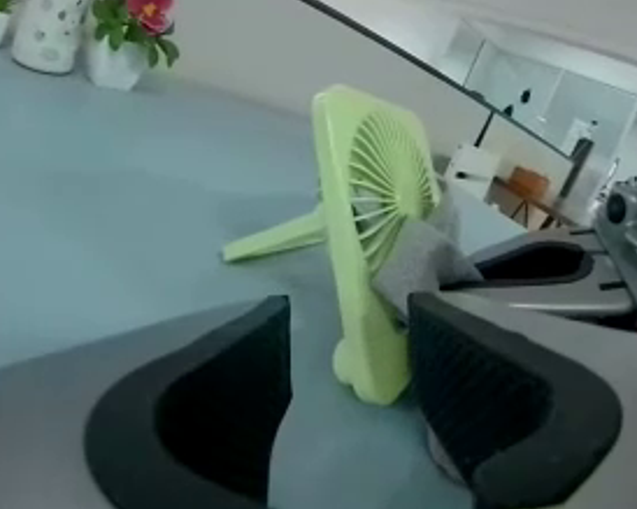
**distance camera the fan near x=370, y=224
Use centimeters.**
The fan near x=370, y=224 sits about 17.0 centimeters away.

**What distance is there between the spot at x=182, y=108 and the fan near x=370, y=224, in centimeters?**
Estimated: 38.7 centimeters.

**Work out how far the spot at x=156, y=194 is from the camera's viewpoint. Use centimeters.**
It's 25.6 centimeters away.

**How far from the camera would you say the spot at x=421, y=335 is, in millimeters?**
109 millimeters or so.

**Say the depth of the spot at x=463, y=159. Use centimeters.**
Around 110.5 centimeters.

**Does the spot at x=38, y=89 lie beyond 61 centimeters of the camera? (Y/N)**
N

